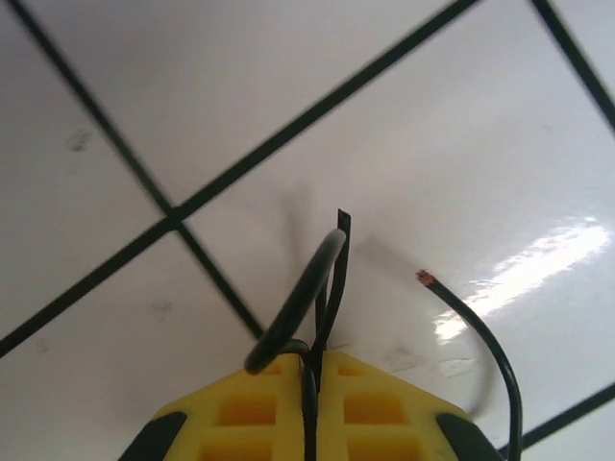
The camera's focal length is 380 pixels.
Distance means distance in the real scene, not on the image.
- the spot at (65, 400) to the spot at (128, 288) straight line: 0.04 m
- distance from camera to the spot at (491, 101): 0.09 m
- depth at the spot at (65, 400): 0.10 m
